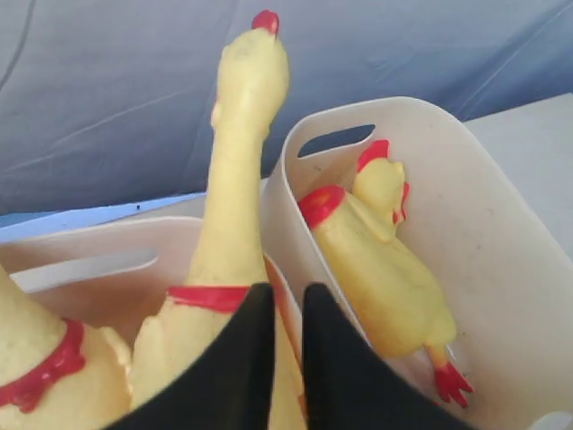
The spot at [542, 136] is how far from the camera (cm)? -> 67.0 centimeters
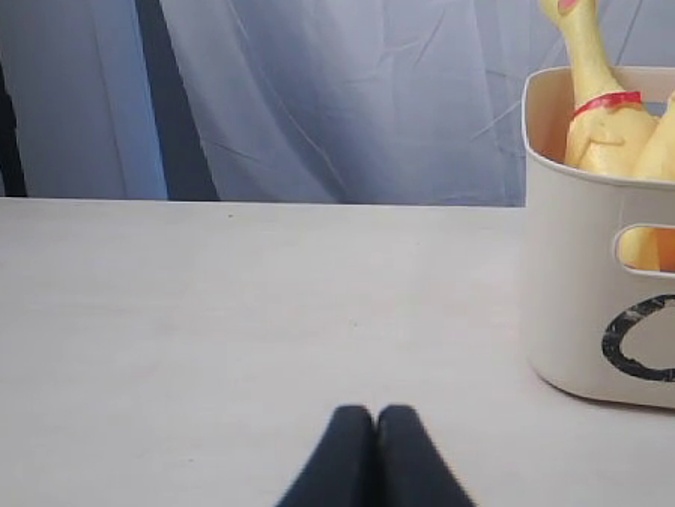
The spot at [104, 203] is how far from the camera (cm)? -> 72.7 centimeters
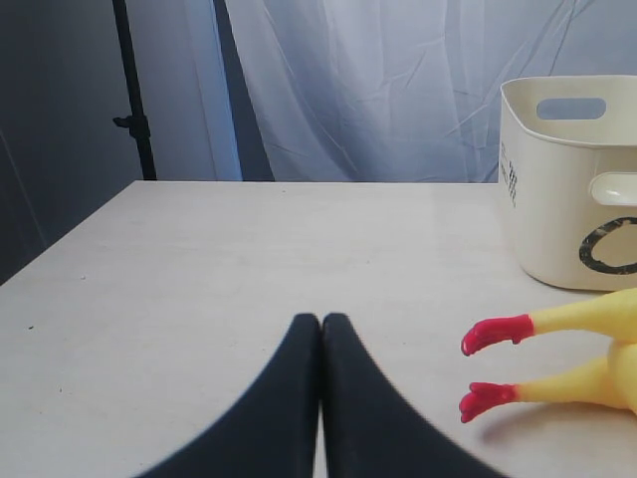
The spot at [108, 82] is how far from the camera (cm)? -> 113.1 centimeters
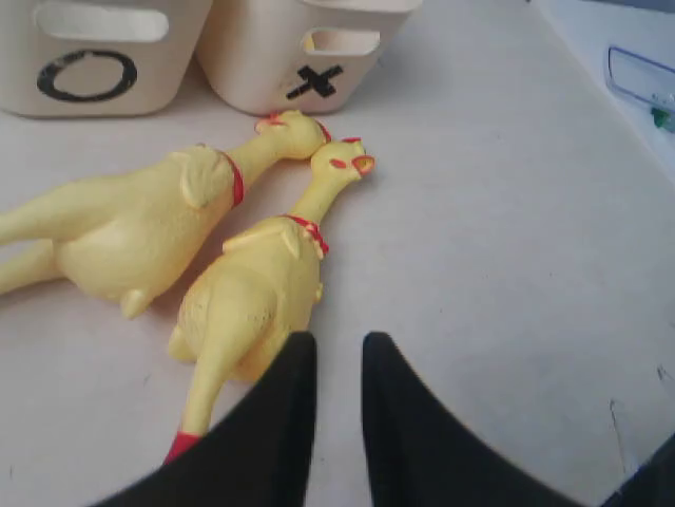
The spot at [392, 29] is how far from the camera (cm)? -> 46.1 centimeters
